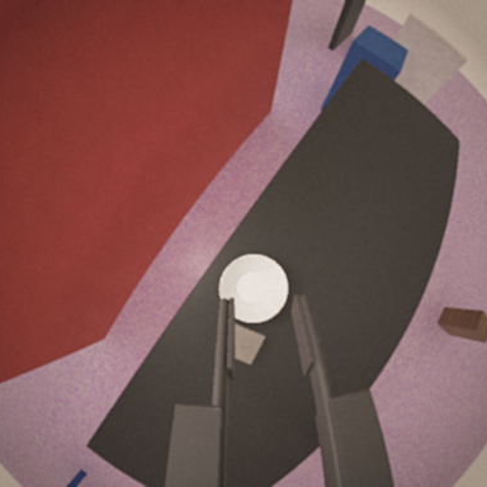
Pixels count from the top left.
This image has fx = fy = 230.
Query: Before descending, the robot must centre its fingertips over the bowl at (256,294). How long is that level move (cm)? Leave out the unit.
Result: 2.4
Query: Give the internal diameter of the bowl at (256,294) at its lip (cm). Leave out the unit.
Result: 13.4
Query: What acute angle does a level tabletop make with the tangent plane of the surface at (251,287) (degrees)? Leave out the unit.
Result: 0
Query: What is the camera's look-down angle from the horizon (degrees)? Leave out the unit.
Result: 82
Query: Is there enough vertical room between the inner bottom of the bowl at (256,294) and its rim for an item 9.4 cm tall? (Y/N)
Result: N
